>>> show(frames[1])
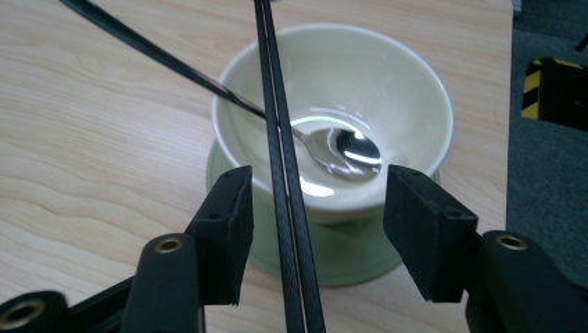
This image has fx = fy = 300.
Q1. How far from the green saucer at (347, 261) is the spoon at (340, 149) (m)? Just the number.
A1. 0.068

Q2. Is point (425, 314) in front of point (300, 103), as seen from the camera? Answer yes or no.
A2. yes

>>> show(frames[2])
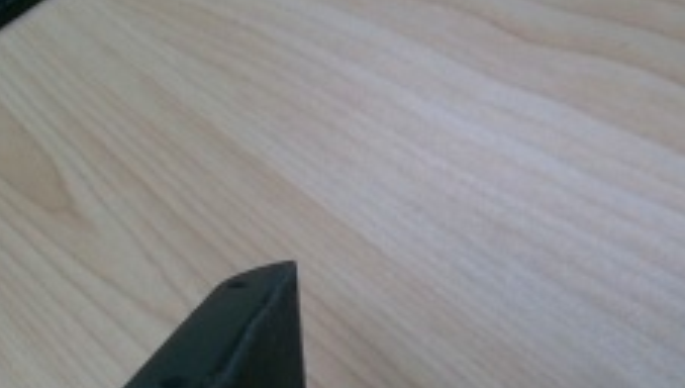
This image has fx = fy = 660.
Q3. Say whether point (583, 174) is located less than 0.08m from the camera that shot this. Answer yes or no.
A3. no

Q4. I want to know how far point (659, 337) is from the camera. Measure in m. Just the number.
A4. 0.115

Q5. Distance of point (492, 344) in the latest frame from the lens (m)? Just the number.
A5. 0.124

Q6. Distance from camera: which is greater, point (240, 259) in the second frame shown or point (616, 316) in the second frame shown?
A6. point (240, 259) in the second frame shown

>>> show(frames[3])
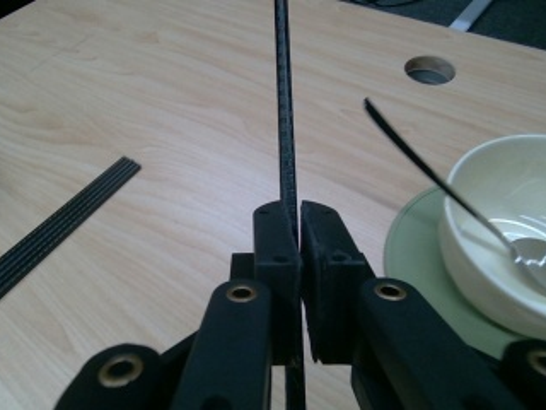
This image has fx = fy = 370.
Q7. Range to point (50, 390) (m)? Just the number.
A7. 0.223

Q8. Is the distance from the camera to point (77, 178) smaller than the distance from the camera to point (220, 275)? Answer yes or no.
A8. no

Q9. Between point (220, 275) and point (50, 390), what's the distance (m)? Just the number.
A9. 0.126

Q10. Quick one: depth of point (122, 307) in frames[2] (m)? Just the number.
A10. 0.152

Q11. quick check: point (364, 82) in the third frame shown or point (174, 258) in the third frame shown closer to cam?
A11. point (174, 258) in the third frame shown

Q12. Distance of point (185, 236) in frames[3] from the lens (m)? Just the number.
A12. 0.283

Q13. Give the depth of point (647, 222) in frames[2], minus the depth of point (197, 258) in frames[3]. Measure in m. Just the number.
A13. -0.141

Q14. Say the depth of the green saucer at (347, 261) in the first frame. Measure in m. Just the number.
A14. 0.178

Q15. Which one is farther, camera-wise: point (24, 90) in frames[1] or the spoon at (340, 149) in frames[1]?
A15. point (24, 90) in frames[1]

